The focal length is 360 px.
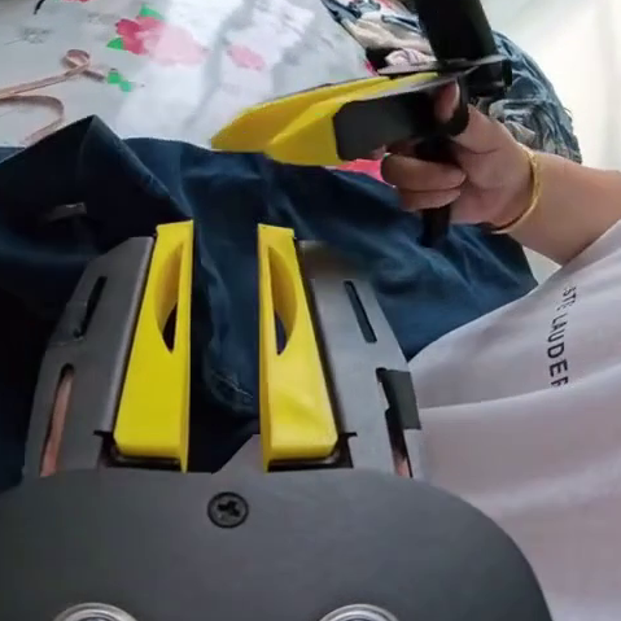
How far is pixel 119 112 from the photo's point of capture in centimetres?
41.8

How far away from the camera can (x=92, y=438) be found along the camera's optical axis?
2.38 inches

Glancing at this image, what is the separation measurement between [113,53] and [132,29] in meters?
0.108

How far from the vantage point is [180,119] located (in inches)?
19.07

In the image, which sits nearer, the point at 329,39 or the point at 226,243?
the point at 226,243

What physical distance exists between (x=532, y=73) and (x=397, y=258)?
106.9 cm

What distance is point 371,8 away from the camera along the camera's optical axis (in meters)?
1.272

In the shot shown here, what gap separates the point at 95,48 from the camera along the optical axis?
16.50 inches

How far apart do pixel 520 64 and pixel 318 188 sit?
3.641ft

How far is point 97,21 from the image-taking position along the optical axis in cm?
44.0

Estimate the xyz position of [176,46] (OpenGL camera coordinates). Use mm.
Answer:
(-244, 504, -540)

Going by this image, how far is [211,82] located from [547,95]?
3.917 feet

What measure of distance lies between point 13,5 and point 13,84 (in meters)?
0.239

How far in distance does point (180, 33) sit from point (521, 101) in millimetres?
1112

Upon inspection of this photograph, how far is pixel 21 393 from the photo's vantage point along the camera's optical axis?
0.726 feet

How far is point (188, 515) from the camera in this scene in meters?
0.051

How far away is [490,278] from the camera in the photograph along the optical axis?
873 millimetres

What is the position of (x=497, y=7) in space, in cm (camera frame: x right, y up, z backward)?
(162.8, 219.8, -203.4)

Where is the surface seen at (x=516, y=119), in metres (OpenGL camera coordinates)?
(0.725, 0.582, -1.025)

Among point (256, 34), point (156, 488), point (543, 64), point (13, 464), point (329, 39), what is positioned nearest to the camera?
point (156, 488)

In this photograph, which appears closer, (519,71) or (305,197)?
(305,197)

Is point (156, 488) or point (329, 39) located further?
point (329, 39)

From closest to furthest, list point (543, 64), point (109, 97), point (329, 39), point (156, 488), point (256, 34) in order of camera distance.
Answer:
1. point (156, 488)
2. point (109, 97)
3. point (256, 34)
4. point (329, 39)
5. point (543, 64)
